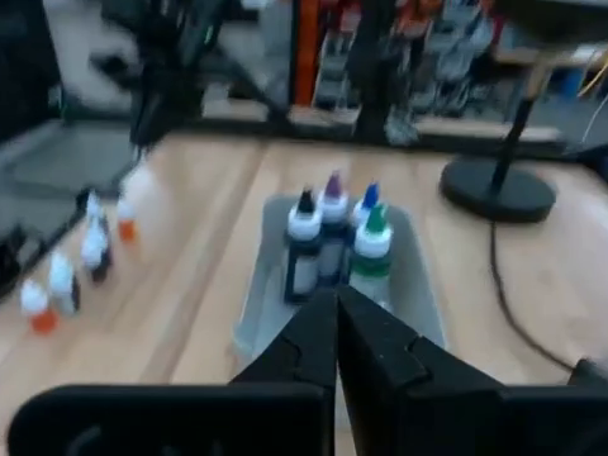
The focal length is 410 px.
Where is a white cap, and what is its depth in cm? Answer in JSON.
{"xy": [32, 295], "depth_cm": 33.5}
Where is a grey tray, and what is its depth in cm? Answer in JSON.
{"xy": [269, 312], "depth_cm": 37.7}
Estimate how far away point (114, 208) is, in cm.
52.2
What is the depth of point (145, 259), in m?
0.441
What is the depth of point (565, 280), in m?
0.440
